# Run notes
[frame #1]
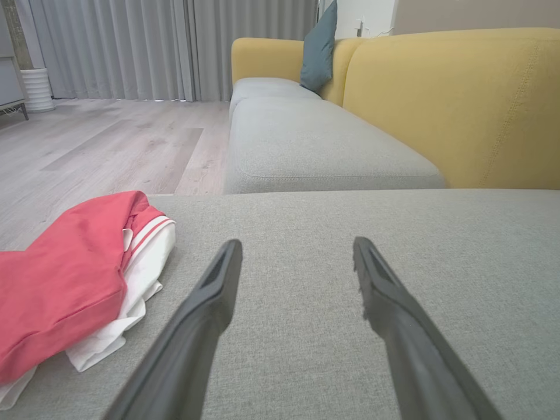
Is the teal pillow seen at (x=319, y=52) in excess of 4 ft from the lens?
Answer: yep
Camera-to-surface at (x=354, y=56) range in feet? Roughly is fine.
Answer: Measured from the camera, the surface at (x=354, y=56) is 5 ft away.
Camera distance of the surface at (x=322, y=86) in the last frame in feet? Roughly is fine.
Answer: The surface at (x=322, y=86) in the last frame lies at roughly 6 ft from the camera.
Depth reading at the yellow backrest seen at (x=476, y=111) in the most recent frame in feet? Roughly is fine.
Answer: Along the camera's viewing axis, the yellow backrest seen at (x=476, y=111) in the most recent frame is 2 ft out.
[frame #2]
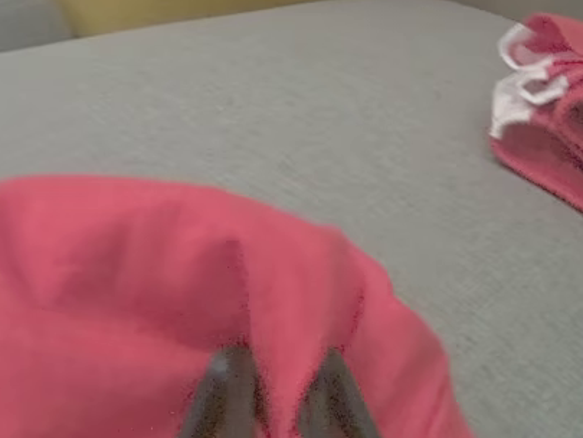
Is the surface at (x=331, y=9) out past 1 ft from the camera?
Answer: yep
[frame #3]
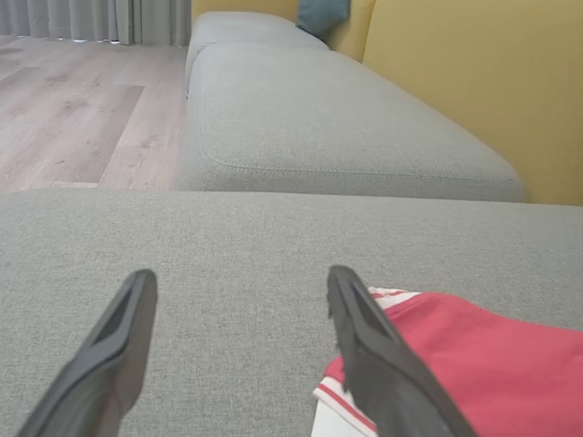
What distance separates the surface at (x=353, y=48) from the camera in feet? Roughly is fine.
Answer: The surface at (x=353, y=48) appears at a camera distance of 6 ft.
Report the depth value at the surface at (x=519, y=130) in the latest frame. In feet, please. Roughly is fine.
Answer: The depth of the surface at (x=519, y=130) in the latest frame is 3 ft.
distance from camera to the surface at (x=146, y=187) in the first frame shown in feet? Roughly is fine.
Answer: Looking through the camera, the surface at (x=146, y=187) in the first frame shown is about 4 ft away.
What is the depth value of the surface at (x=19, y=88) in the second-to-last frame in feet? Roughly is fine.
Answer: The distance between the lens and the surface at (x=19, y=88) in the second-to-last frame is 1 ft.
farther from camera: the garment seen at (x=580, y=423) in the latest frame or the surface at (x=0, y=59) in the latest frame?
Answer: Between the garment seen at (x=580, y=423) in the latest frame and the surface at (x=0, y=59) in the latest frame, the more distant from the lens is the surface at (x=0, y=59) in the latest frame.
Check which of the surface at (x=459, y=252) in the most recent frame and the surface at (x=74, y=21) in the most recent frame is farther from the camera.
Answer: As for the surface at (x=459, y=252) in the most recent frame and the surface at (x=74, y=21) in the most recent frame, the farther away is the surface at (x=74, y=21) in the most recent frame.
